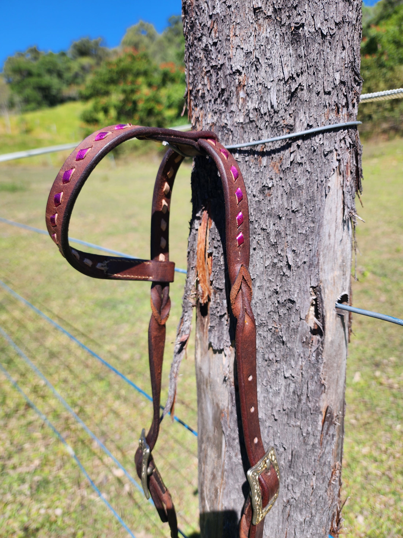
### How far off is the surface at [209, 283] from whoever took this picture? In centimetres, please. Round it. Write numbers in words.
Thirty-five centimetres

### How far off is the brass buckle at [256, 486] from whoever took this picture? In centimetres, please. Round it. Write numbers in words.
Thirty-one centimetres

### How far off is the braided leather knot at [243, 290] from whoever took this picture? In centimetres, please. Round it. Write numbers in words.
Thirty centimetres

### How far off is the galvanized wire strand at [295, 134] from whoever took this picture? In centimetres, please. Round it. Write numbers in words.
Twenty-nine centimetres

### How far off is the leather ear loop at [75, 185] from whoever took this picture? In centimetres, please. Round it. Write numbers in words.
Twenty-seven centimetres

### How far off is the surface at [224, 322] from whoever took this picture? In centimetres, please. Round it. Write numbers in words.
Thirty-five centimetres

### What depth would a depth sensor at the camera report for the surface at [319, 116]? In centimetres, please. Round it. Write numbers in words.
Twenty-nine centimetres

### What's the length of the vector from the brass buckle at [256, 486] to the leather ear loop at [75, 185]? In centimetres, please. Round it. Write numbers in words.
Twenty-four centimetres

